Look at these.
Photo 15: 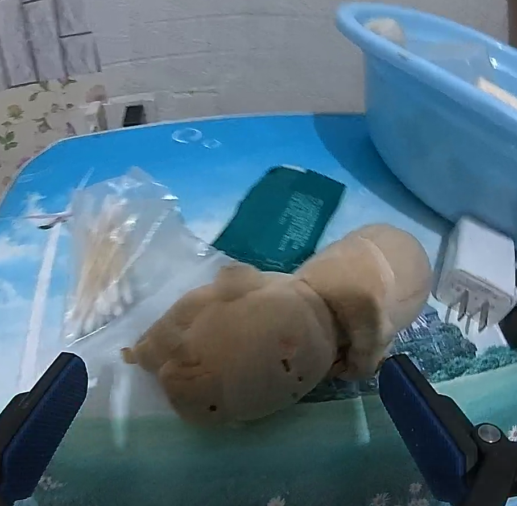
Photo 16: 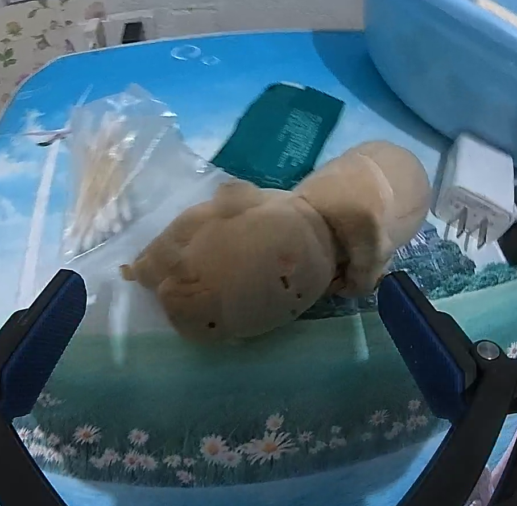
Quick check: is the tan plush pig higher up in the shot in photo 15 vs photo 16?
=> no
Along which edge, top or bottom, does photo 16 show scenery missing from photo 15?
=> bottom
